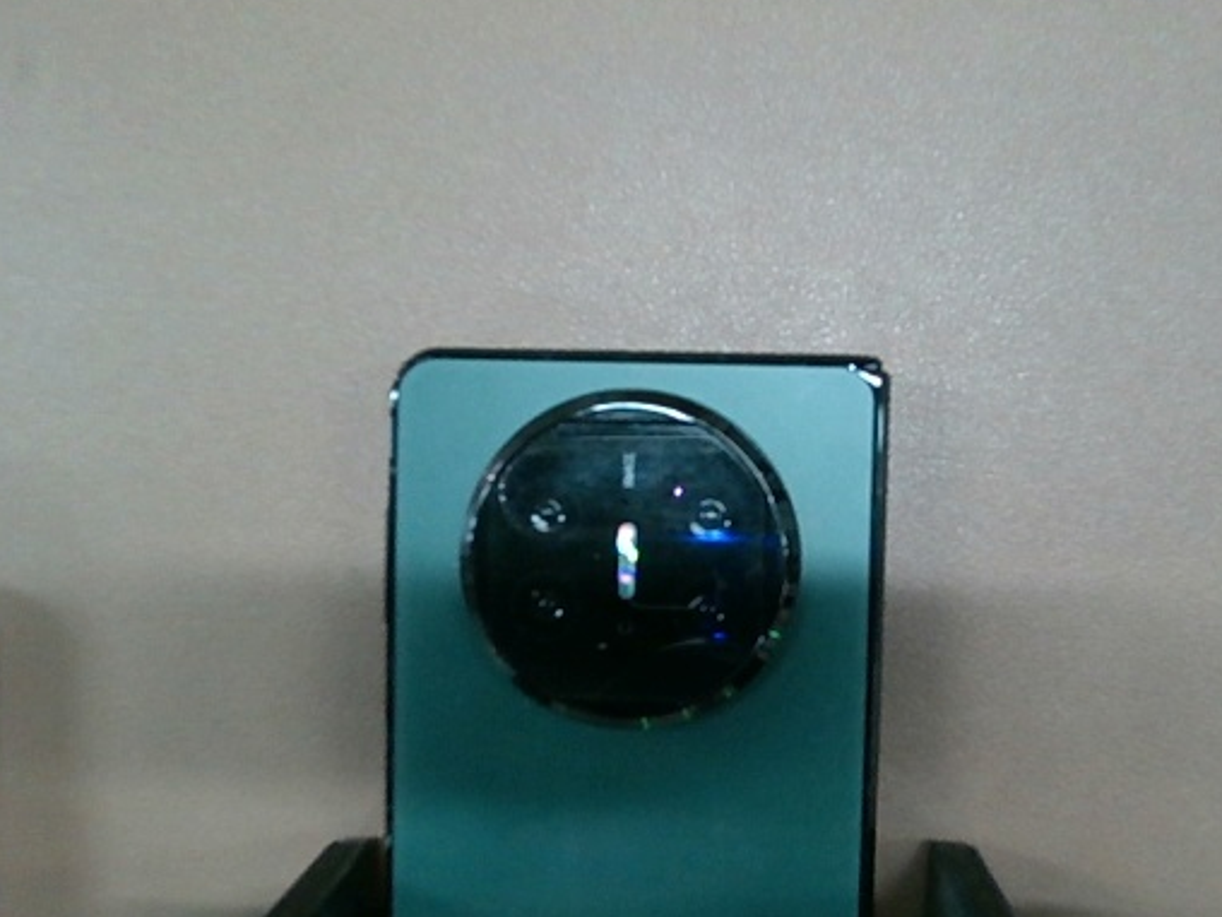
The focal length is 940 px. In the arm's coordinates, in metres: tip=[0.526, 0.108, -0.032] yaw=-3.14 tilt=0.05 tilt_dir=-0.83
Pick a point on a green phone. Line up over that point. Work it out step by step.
Green phone: pixel (633, 889)
Where the gripper would land: (653, 866)
Offset right in the image: about 0.001 m
Offset up in the image: about 0.012 m (as if seen from straight overhead; perspective puts the point's pixel below the landing spot)
Image right, in the arm's axes = (cos(yaw), sin(yaw)) = (cos(-3.14), sin(-3.14)) = (-1.000, -0.002)
Image up, in the arm's axes = (-sin(yaw), cos(yaw)) = (0.002, -1.000)
Move = offset right * image right + offset up * image up = 0.001 * (-1.000, -0.002) + 0.012 * (0.002, -1.000) = (-0.001, -0.012) m
New position = tip + move = (0.526, 0.108) + (-0.001, -0.012) = (0.525, 0.096) m
Distance to move = sqrt((-0.001)^2 + (-0.012)^2) = 0.012 m
Lined up already (within 0.02 m)? 0.012 < 0.02, so yes
